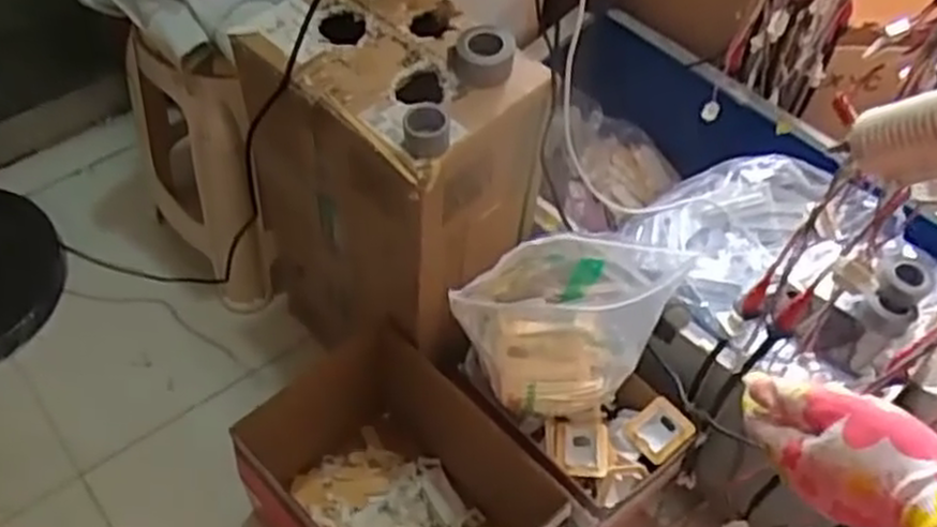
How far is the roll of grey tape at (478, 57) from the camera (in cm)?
84.9
